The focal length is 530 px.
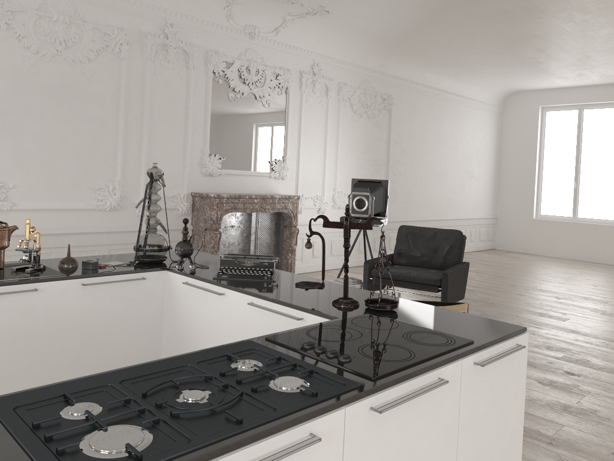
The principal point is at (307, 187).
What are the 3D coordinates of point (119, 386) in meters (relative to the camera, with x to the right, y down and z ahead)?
(-0.51, 0.54, 1.44)

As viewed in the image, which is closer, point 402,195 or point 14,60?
point 14,60

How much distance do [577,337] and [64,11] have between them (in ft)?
20.8

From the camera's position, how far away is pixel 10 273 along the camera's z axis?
2920mm

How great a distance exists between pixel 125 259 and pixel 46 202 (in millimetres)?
2586

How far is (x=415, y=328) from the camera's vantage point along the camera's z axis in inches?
85.5

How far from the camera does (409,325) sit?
7.24ft

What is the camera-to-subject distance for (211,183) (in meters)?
7.05

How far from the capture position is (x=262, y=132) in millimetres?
7635

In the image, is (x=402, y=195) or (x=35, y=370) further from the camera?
(x=402, y=195)

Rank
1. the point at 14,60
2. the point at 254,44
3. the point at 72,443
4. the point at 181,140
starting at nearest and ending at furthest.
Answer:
1. the point at 72,443
2. the point at 14,60
3. the point at 181,140
4. the point at 254,44

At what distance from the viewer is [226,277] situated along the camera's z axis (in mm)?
3048

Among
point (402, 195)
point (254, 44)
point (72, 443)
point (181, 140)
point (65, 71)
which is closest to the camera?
point (72, 443)

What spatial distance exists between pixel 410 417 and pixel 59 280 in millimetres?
2073

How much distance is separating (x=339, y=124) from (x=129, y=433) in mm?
7790

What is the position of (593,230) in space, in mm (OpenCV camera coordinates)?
(6197, 911, 11472)

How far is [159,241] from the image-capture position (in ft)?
11.2

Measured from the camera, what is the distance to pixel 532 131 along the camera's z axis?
40.8ft

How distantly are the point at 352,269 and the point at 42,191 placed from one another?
5094 millimetres

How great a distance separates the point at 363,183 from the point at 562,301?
10.3 feet

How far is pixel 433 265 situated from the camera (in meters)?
6.31

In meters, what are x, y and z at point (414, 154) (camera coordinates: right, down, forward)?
(2.09, -0.65, 10.37)

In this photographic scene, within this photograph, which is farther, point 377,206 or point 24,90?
point 377,206
